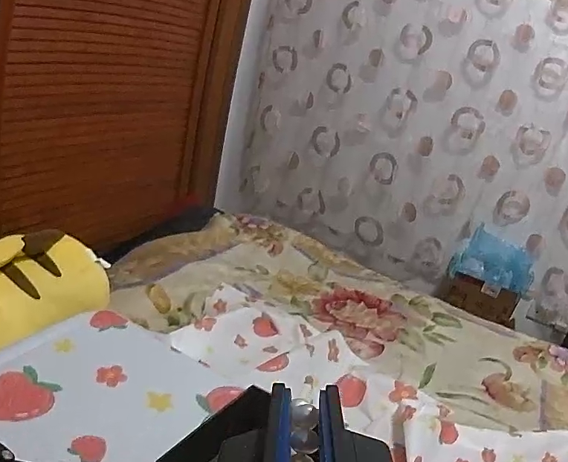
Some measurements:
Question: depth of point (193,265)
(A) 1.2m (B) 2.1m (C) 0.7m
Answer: A

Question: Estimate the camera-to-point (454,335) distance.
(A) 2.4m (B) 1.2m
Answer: B

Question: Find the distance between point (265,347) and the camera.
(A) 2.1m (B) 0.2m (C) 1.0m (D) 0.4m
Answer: C

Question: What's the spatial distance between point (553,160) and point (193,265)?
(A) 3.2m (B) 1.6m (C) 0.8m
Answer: B

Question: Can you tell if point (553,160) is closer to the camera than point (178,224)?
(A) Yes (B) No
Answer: B

